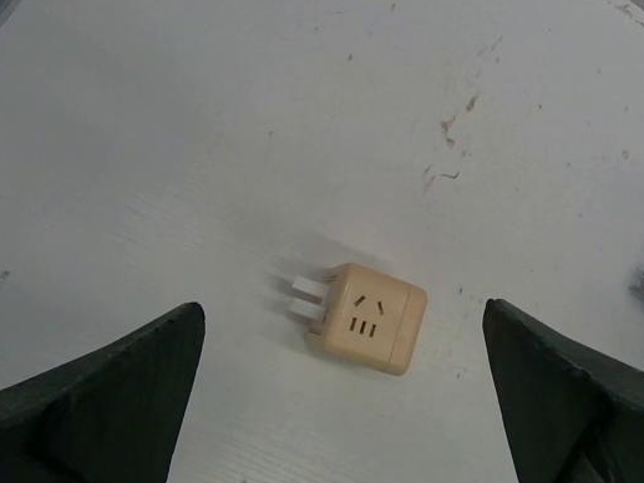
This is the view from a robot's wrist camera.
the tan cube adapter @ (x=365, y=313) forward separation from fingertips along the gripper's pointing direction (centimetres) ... 7
